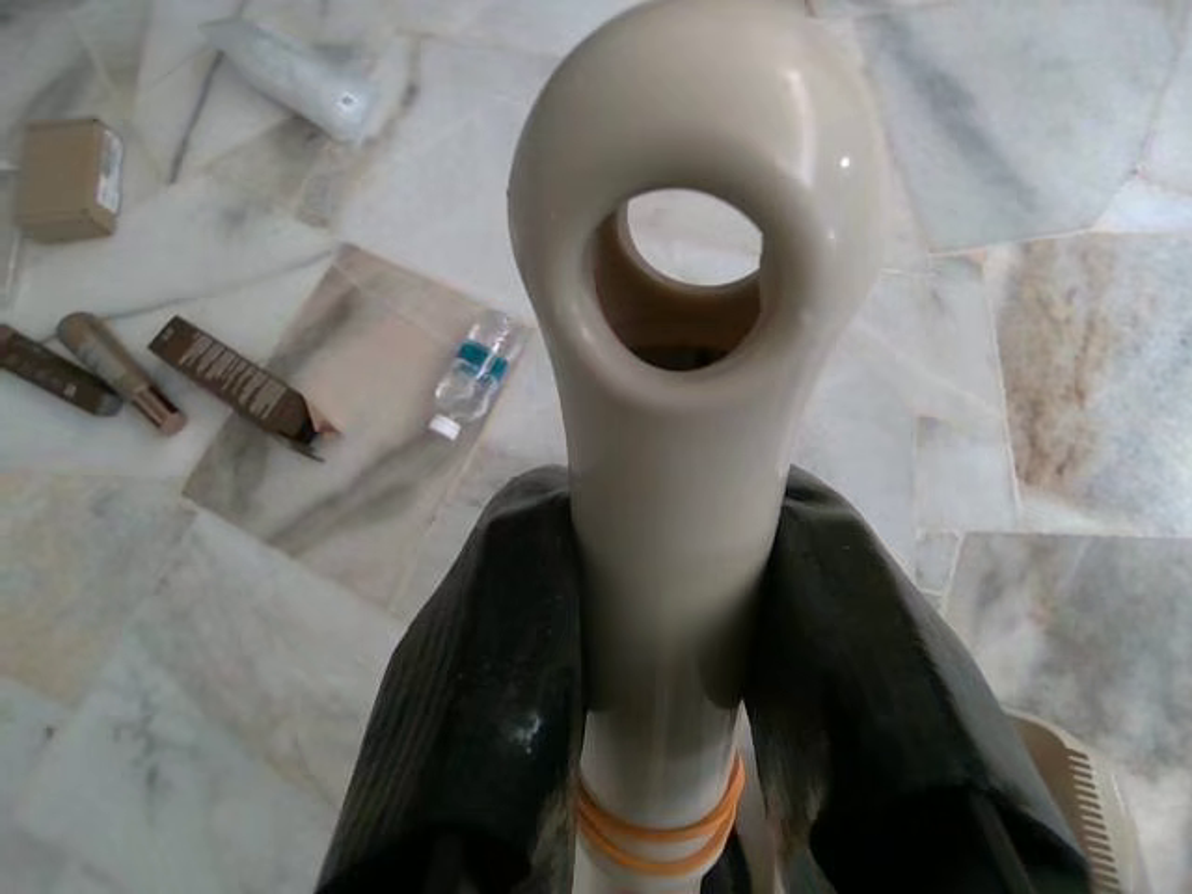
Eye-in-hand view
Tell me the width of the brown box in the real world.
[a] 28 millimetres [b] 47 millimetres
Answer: b
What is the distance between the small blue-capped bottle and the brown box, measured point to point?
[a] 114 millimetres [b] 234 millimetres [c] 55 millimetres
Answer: b
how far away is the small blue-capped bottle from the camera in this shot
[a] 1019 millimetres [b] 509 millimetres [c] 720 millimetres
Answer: c
